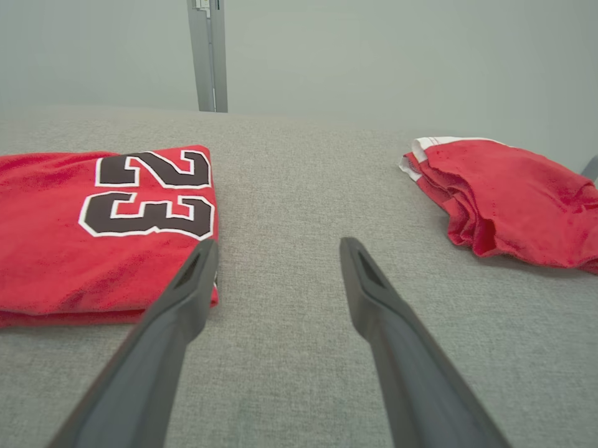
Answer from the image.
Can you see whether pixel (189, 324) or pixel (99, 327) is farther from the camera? Pixel (99, 327)
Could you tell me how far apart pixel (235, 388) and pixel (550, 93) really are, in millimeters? Around 909 millimetres
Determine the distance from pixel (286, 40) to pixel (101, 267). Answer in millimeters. Around 662 millimetres
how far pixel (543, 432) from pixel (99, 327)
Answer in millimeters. Around 248 millimetres
